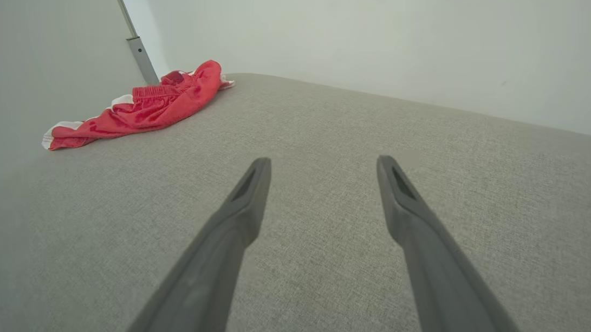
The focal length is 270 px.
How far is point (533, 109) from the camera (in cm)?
46.8
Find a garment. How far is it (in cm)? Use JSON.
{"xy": [143, 111], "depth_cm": 37.1}
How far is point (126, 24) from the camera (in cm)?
91.1
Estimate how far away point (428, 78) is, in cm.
54.2
